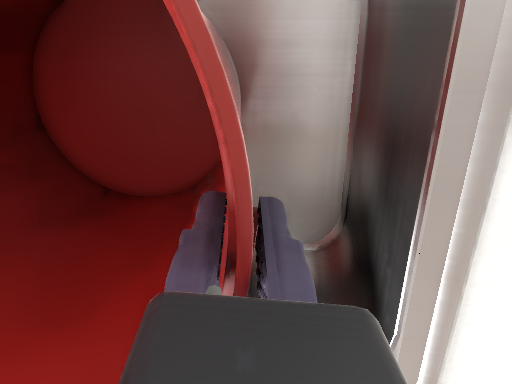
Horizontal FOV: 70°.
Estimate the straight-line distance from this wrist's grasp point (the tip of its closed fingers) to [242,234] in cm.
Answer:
6.4

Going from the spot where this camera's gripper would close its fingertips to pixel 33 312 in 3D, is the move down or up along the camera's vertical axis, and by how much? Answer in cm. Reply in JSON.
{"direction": "down", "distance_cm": 7.4}

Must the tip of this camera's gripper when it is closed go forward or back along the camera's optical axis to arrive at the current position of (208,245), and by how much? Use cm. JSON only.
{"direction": "back", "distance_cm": 4.8}

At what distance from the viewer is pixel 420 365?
269mm

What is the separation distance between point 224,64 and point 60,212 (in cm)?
23.2

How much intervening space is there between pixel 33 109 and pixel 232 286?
33.7 cm

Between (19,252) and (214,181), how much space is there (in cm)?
16.5

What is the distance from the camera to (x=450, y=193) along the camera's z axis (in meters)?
0.22

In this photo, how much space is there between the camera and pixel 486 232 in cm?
22.8

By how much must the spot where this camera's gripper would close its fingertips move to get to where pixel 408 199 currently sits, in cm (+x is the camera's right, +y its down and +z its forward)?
(10.7, -0.4, 7.3)

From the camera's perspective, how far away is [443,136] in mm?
206

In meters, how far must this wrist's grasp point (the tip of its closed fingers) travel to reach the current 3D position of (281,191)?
0.25

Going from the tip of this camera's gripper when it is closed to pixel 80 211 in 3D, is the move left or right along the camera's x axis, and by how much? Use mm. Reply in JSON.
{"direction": "left", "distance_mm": 161}

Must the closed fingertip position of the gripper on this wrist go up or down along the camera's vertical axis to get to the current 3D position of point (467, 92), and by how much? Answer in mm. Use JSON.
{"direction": "up", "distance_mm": 62}

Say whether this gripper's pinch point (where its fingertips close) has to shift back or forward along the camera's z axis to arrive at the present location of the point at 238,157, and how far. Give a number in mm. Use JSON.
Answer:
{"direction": "back", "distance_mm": 71}

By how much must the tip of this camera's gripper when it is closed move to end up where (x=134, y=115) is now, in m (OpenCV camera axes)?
(-0.113, -0.084, 0.194)

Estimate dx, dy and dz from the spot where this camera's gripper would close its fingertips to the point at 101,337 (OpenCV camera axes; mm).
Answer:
(-89, 82, 60)

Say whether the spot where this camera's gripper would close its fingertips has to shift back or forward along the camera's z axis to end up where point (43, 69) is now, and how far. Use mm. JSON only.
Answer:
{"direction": "forward", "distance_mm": 184}

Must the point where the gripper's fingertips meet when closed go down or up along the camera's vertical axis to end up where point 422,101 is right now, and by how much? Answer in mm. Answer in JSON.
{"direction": "up", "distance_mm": 63}

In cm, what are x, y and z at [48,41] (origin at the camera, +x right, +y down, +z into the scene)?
(-19.3, -14.0, 34.2)
